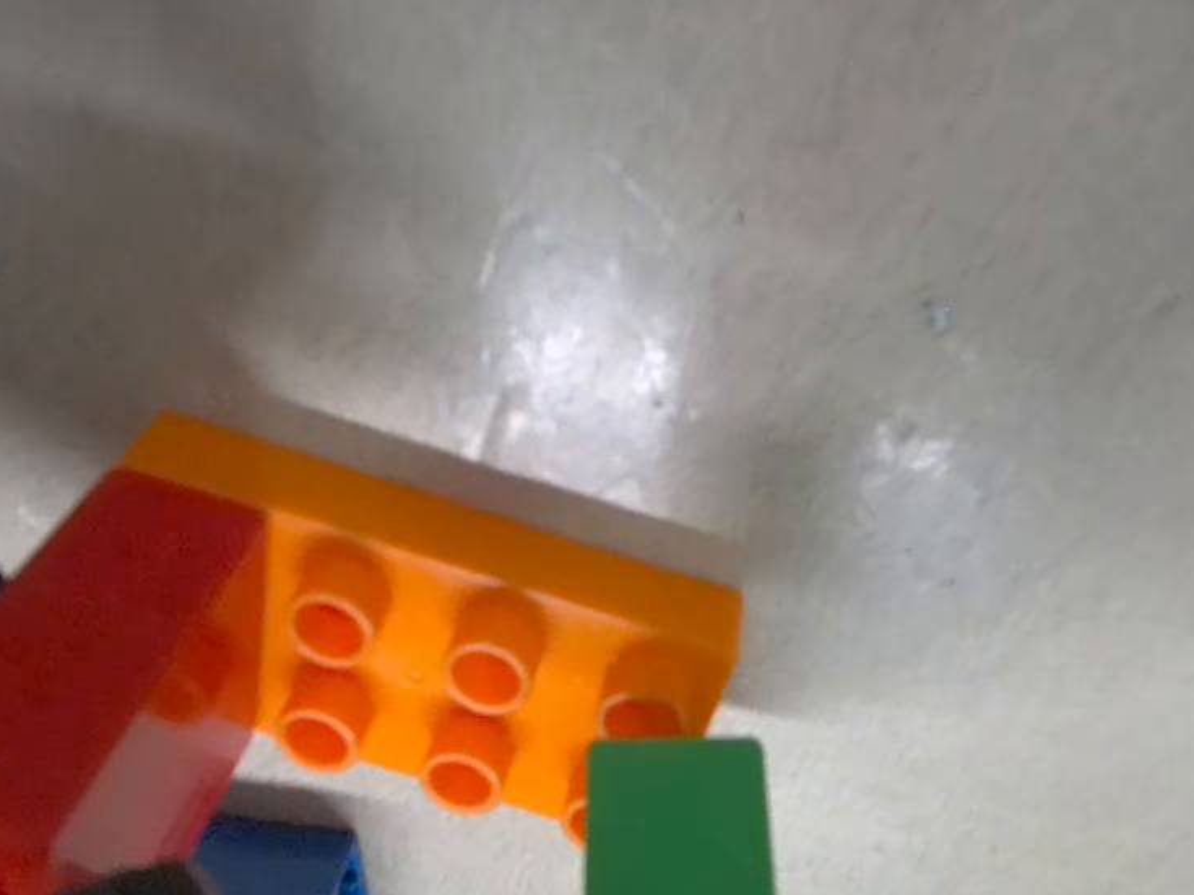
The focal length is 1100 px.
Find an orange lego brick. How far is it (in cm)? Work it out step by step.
Pixel: (475, 644)
Opposite edges: (366, 759), (448, 500)
Size in pixels = √((448 - 366)² + (759 - 500)²) = 272 px
True size ≈ 2.8 cm
Depth = focal length × true size / size in pixels = 1100 × 2.8 / 272 = 11.3 cm
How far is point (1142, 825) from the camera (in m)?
0.134
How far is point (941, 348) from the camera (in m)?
0.101
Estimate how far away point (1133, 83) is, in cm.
8.6
